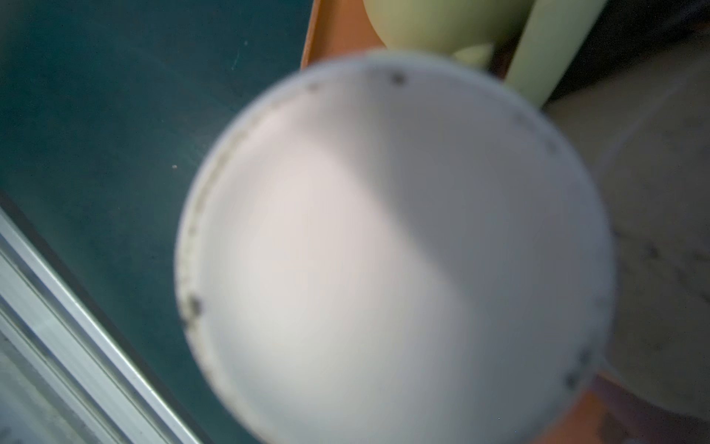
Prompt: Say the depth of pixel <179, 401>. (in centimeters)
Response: approx. 16.3cm

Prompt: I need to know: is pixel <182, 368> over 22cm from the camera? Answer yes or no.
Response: no

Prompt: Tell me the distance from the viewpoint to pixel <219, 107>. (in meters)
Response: approx. 0.133m

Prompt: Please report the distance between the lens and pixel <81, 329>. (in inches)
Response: approx. 6.2in

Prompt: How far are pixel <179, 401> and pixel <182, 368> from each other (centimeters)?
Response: approx. 2.3cm

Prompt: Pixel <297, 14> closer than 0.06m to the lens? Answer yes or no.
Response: no

